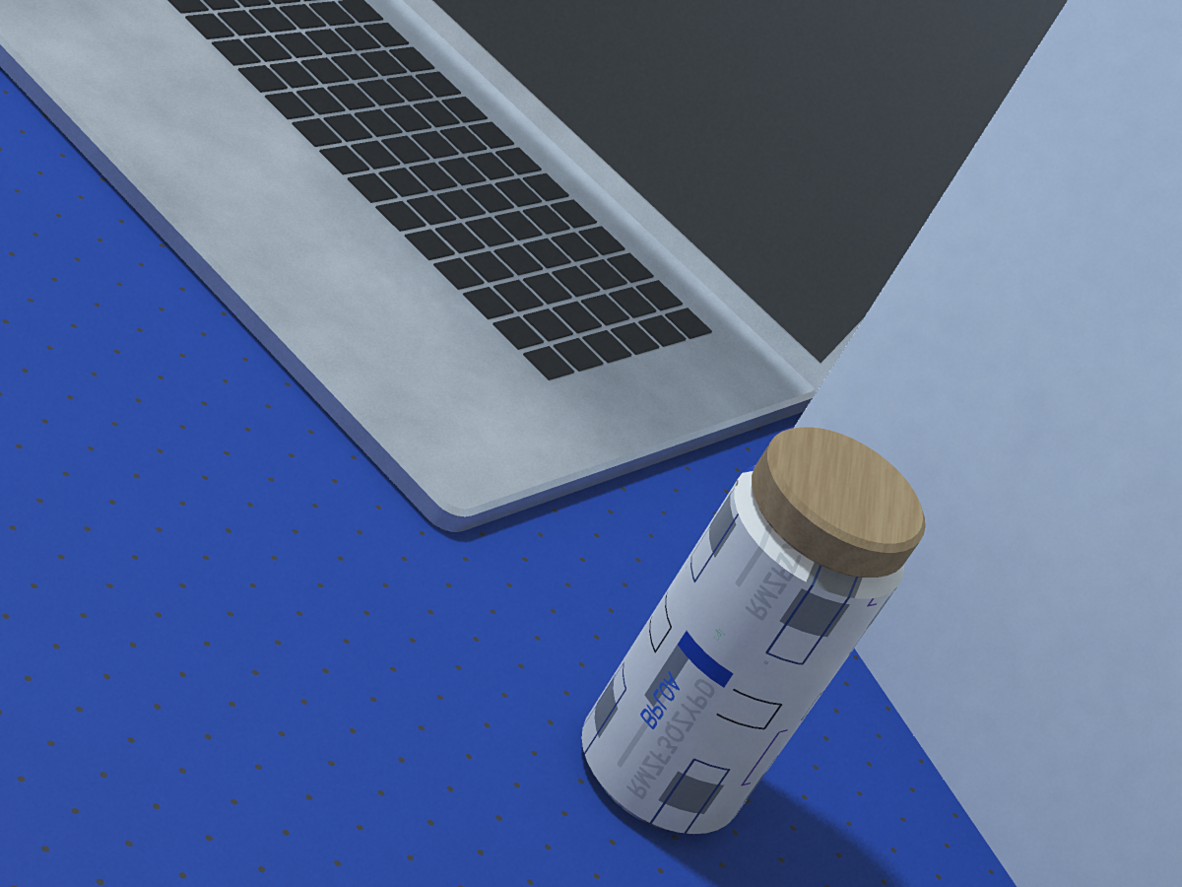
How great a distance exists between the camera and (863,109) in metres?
1.08

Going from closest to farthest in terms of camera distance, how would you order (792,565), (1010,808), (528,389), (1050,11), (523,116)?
(792,565), (1010,808), (528,389), (1050,11), (523,116)

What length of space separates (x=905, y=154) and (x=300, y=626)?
391 mm

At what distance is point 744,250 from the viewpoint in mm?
1089

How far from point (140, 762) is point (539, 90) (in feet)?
1.59

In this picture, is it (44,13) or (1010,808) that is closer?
(1010,808)

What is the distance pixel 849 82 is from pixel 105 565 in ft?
1.45

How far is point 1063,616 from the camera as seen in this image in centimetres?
87.0

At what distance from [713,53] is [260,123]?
8.49 inches

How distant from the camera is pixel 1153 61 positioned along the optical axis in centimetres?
83.8

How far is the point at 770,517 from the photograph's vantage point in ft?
2.48

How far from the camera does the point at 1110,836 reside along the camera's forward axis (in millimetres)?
853

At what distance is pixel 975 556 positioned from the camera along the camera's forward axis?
90.4cm

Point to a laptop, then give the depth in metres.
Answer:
(532, 201), 1.079 metres

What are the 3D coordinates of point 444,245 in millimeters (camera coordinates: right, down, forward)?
(-61, -82, 1020)

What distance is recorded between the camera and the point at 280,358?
36.50 inches

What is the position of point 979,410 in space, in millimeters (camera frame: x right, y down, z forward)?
(143, -12, 903)

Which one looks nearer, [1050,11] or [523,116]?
[1050,11]
